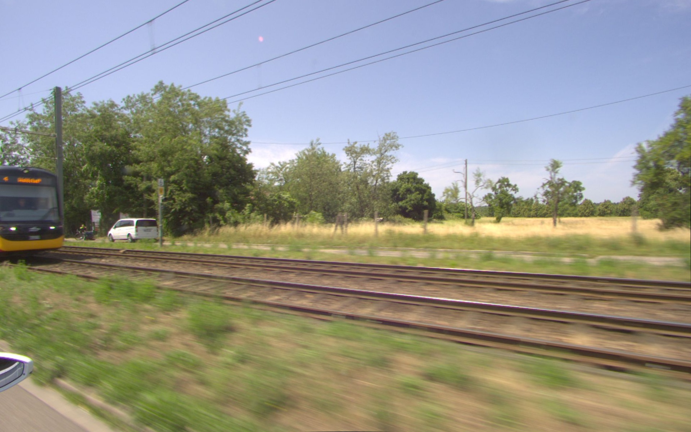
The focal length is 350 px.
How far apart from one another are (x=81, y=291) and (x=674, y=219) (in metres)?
37.4

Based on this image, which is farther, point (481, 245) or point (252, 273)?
point (481, 245)

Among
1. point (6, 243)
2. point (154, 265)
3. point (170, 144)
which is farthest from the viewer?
point (170, 144)

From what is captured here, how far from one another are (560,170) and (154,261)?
124ft

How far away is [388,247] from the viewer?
18.5 m

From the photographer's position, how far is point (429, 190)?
2726 inches

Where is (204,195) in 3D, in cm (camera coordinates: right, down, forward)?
(-1333, -246, 3328)

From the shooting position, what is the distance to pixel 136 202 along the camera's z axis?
1337 inches

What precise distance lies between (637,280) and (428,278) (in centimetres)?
465

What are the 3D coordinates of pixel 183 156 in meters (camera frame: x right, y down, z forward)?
(-12.83, -4.99, 27.92)

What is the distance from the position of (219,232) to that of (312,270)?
767 inches

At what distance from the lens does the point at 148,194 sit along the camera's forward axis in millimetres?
30276

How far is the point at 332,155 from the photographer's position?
56.0 metres

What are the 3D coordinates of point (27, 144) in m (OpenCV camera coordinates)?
(-35.88, -8.48, 39.76)

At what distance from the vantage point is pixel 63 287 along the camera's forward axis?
641cm

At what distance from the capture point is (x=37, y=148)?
3829 centimetres

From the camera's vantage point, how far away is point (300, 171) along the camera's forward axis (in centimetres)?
3998

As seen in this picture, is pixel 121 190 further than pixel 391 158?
No

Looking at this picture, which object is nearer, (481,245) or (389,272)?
(389,272)

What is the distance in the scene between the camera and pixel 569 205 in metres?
46.5

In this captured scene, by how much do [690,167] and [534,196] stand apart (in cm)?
2295

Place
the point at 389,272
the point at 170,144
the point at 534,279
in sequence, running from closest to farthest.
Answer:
the point at 534,279
the point at 389,272
the point at 170,144

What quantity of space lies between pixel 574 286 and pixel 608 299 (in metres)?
1.28
